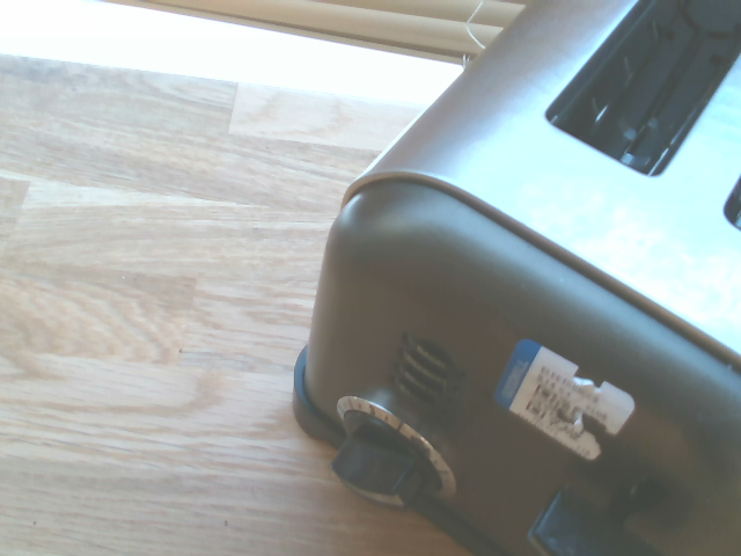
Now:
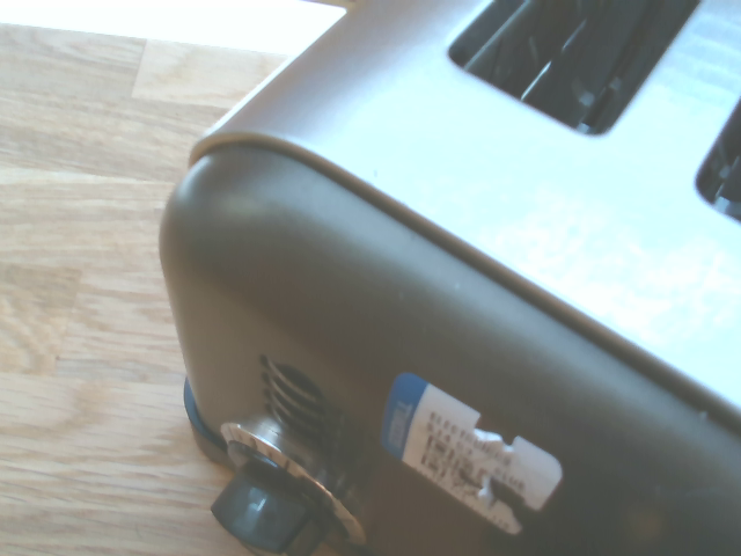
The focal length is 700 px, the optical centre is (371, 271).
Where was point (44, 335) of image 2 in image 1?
[168, 331]
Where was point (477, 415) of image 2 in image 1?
[576, 367]
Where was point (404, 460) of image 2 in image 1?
[511, 408]
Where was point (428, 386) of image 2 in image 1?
[541, 348]
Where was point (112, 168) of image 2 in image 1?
[216, 193]
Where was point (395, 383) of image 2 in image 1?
[515, 348]
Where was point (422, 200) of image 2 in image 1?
[534, 221]
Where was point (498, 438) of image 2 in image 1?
[590, 383]
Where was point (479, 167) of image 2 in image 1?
[572, 198]
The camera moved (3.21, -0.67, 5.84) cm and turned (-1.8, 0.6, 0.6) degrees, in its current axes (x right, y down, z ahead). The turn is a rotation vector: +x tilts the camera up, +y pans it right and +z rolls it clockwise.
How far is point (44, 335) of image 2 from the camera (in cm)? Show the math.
Same point in image 1: (168, 331)
Lens distortion: small
Corrected for the turn = (168, 331) rotated by (1.8, -0.6, -0.6) degrees = (161, 311)
Disparity in x = 161 - 44 = 117 px
Pixels from centre = 161 - 371 = -210 px
Depth = (focal length · move right - pixels from centre · move ahead) / disparity = (700 · 3.21 - (-210) · 5.84) / 117 = (2247 - (-1226.4)) / 117 = 3473.4 / 117 = 29.7 cm
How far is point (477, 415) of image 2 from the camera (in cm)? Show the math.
Same point in image 1: (576, 367)
Lens distortion: small
Corrected for the turn = (576, 367) rotated by (1.8, -0.6, -0.6) degrees = (568, 342)
Disparity in x = 568 - 477 = 91 px
Pixels from centre = 568 - 371 = 197 px
Depth = (focal length · move right - pixels from centre · move ahead) / disparity = (700 · 3.21 - 197 · 5.84) / 91 = (2247 - 1150.48) / 91 = 1096.52 / 91 = 12.0 cm
